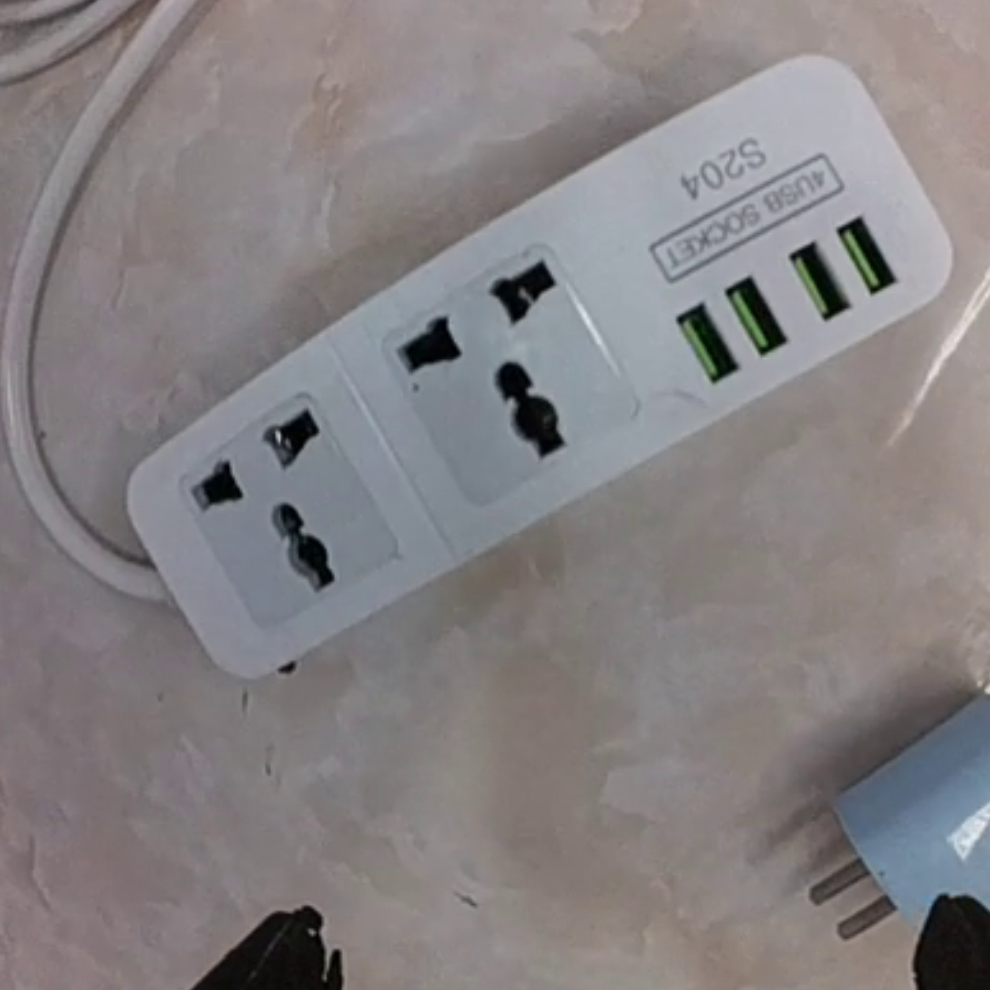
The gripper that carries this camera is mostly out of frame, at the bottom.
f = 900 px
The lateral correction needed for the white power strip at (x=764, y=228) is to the right.
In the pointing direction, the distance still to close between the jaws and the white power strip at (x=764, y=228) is 0.088 m.
